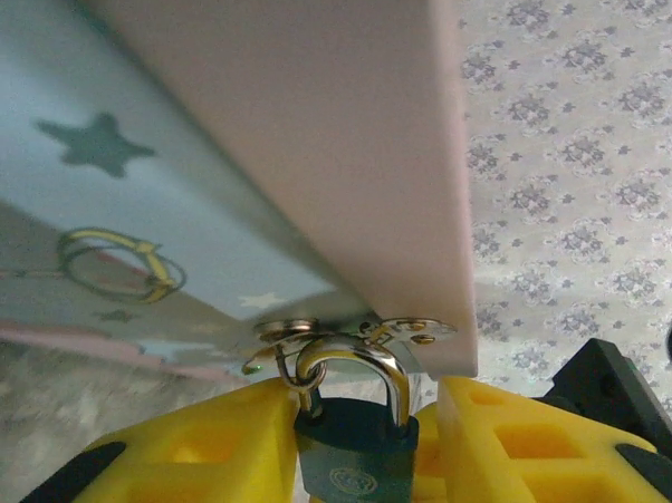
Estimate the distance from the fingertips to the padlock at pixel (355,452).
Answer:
Close to 1.5 cm.
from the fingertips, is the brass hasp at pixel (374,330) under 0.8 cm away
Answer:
No
